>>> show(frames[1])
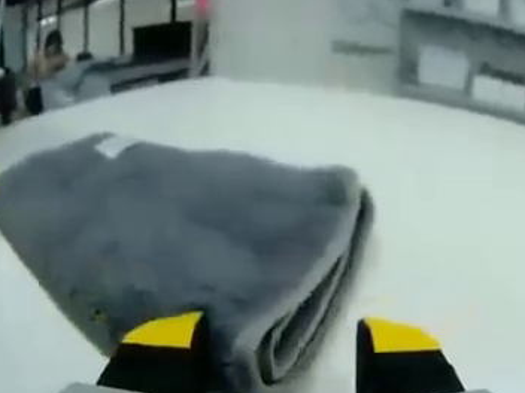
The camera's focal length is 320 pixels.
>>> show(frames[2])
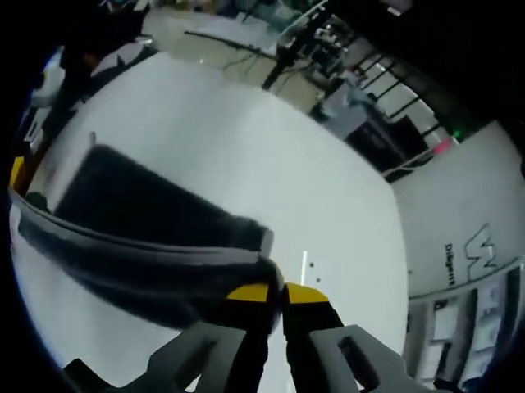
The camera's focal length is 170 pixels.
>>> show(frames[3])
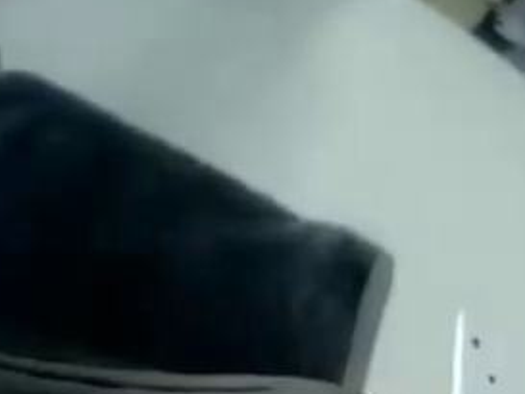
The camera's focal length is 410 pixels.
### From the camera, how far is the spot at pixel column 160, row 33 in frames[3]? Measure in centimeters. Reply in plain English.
Roughly 33.8 cm from the viewpoint.

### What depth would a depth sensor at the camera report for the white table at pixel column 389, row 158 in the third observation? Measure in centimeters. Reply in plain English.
I'd say 34.4 cm.

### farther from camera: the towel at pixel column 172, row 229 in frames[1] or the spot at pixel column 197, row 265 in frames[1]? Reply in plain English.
I'd go with the towel at pixel column 172, row 229 in frames[1].

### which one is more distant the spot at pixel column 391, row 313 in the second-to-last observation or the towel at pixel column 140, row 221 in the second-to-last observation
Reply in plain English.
The spot at pixel column 391, row 313 in the second-to-last observation sits farther back.

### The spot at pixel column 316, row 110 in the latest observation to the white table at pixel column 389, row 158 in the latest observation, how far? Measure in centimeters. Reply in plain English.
~7.7 cm

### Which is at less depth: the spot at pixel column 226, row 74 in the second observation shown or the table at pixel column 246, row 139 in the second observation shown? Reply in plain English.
The table at pixel column 246, row 139 in the second observation shown, I think.

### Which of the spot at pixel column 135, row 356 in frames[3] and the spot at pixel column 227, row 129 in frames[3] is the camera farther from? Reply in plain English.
Looks like the spot at pixel column 227, row 129 in frames[3].

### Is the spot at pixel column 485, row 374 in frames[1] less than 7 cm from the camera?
No.

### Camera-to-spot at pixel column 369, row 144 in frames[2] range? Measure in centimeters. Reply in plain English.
Somewhere near 185.5 cm.

